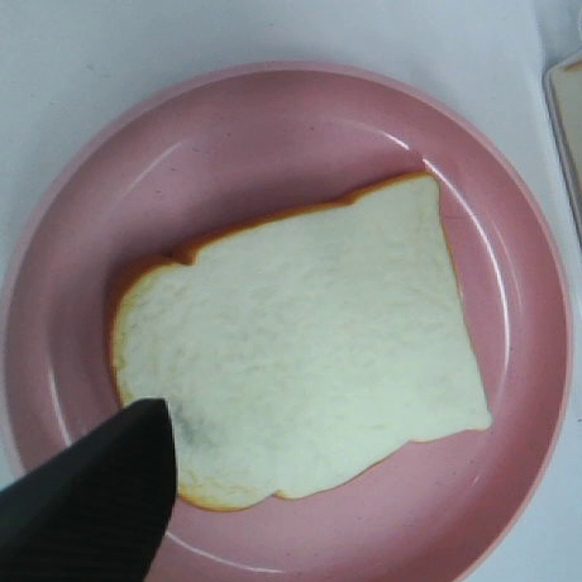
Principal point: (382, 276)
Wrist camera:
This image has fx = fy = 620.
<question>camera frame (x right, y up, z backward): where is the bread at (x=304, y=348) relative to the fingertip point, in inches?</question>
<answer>(-1.1, 0.2, -3.8)</answer>
